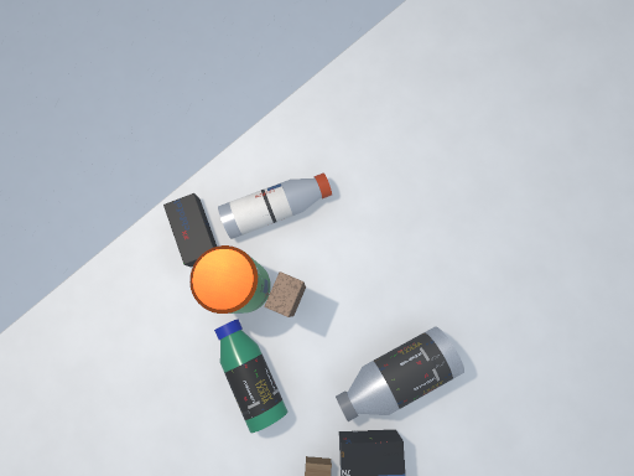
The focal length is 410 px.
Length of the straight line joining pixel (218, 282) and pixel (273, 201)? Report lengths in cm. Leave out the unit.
13.4

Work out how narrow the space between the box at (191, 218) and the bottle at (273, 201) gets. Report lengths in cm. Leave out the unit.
2.2

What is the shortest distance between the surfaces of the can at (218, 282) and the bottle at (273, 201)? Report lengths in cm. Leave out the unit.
2.5

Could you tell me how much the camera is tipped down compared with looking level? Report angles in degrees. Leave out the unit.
80

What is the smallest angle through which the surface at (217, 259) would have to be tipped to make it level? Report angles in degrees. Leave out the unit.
0

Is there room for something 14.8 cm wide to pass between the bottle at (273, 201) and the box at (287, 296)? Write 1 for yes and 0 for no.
0

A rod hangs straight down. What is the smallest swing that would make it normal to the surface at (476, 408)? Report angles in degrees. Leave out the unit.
0

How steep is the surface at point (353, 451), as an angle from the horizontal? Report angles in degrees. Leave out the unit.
0

